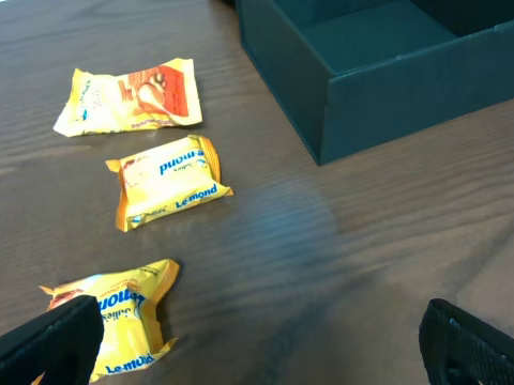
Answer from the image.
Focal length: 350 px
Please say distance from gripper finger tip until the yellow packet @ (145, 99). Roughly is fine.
0.23 metres

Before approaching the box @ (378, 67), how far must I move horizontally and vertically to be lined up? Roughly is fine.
right by 0.07 metres / up by 0.05 metres

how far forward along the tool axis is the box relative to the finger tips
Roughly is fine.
0.14 metres

